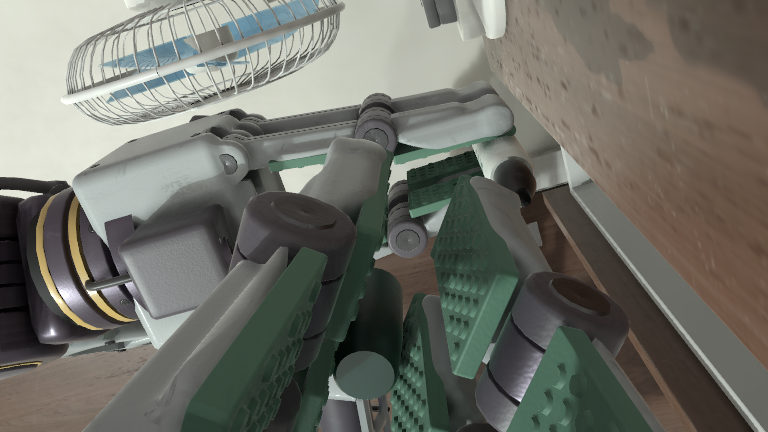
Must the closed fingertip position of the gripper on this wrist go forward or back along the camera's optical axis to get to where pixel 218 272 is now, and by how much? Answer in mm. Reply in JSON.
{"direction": "forward", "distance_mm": 97}

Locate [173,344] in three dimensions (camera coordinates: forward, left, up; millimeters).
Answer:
(62, 21, -13)

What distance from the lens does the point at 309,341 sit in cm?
8.9

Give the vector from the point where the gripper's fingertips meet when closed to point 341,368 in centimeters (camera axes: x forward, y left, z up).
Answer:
(0.2, 1.0, -1.4)

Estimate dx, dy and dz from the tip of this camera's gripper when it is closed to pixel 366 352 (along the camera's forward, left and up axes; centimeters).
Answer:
(0.0, 0.5, -1.1)

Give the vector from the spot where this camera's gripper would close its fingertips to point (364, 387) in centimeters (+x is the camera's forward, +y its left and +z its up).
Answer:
(0.3, 0.5, -1.9)

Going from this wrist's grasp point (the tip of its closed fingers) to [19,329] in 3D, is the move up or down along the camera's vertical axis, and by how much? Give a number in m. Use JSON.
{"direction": "down", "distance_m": 0.030}

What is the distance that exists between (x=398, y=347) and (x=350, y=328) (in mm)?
11

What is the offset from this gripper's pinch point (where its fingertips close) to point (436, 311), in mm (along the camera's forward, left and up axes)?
(10, -10, -4)

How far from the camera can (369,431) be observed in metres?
0.669

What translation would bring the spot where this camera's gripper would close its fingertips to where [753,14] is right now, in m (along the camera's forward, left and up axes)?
(0.020, -0.085, 0.064)

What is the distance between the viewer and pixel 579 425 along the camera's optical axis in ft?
0.237

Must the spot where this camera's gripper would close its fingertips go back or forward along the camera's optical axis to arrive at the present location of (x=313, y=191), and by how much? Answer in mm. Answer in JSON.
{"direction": "back", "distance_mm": 24}

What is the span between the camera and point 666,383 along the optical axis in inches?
17.68

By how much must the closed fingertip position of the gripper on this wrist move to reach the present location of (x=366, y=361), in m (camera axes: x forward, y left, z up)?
(0.001, 0.005, -0.013)

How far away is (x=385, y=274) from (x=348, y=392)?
0.035 meters

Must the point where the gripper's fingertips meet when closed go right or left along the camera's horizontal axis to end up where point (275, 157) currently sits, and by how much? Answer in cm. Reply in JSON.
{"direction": "left", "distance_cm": 4.1}

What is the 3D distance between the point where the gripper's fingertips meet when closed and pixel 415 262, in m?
0.846

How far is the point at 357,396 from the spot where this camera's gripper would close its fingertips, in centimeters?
2.2

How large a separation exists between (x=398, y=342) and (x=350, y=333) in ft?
0.036
